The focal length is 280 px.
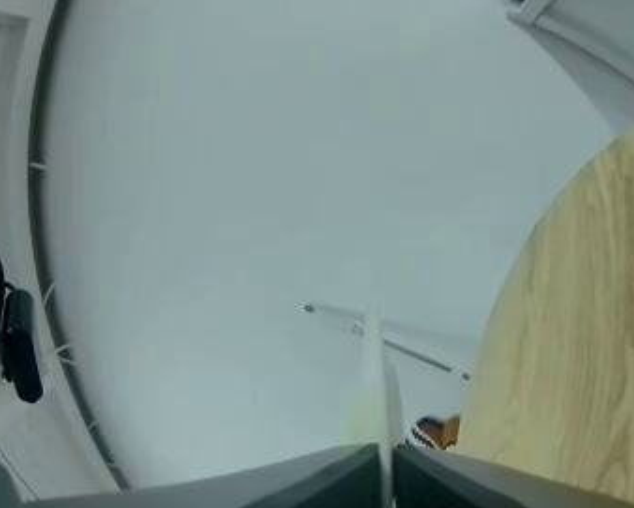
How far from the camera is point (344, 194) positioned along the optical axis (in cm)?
83.1

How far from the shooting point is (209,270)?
104.1 centimetres

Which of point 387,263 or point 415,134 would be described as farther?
point 387,263

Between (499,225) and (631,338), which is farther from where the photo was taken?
(499,225)

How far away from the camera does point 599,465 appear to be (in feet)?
0.342

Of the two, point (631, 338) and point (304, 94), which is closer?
point (631, 338)

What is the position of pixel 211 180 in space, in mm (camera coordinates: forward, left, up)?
(962, 349, 242)

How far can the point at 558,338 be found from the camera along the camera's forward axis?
0.744ft

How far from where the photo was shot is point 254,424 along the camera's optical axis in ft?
3.843

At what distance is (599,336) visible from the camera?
0.164 meters

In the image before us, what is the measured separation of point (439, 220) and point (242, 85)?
722 mm

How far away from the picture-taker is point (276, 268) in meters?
0.950

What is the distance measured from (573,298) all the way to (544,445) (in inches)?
6.47

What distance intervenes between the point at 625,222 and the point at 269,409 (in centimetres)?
128.0

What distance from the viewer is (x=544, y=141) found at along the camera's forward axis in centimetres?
61.4

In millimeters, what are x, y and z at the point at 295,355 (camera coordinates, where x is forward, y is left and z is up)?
(1005, 89, -362)

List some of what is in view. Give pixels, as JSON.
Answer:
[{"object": "plate", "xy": [383, 396]}]

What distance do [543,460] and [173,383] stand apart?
1.489m
